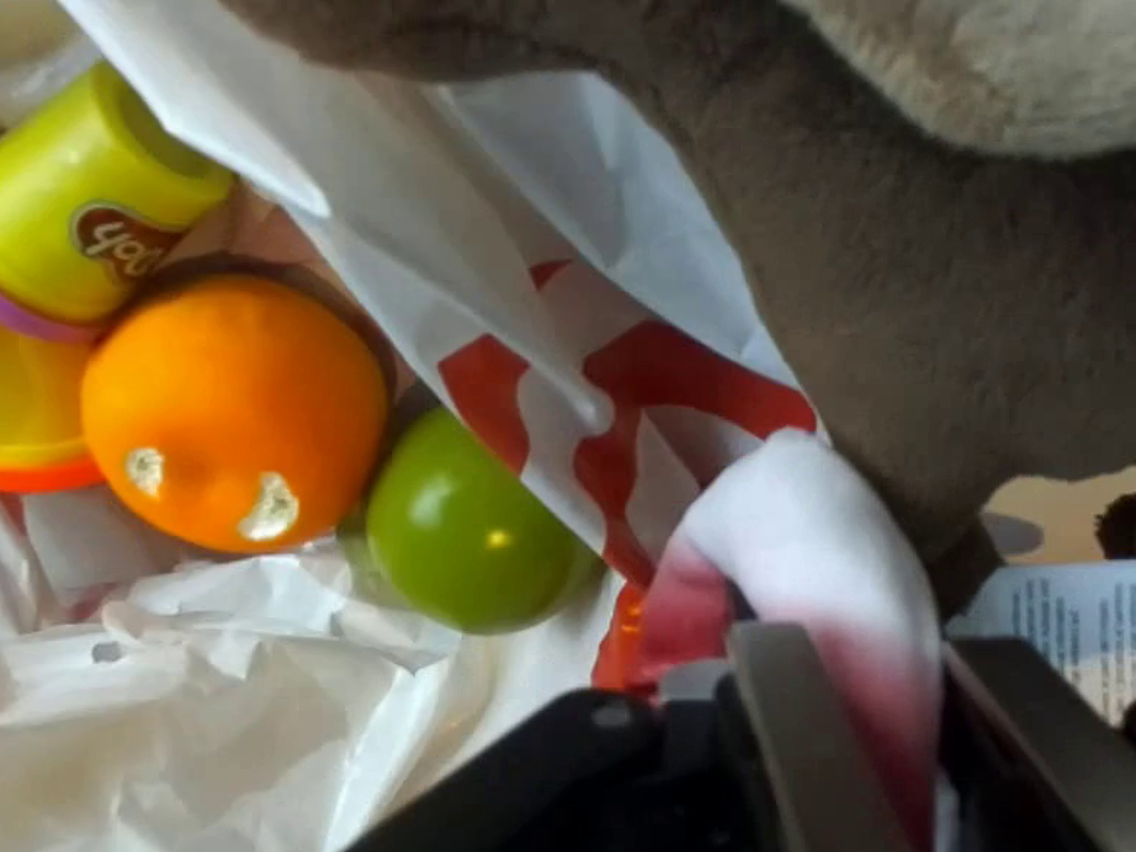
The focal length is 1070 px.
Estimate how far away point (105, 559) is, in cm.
34.2
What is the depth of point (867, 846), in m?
0.089
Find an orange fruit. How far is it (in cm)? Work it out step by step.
Pixel: (233, 385)
Edge pixels: (181, 538), (283, 284)
Apparent span = √((283 − 181)² + (538 − 284)²) = 274 px
True span ≈ 7.0 cm
Distance = focal length × true span / apparent span = 1070 × 7.0 / 274 = 27.3 cm
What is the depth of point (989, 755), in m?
0.115
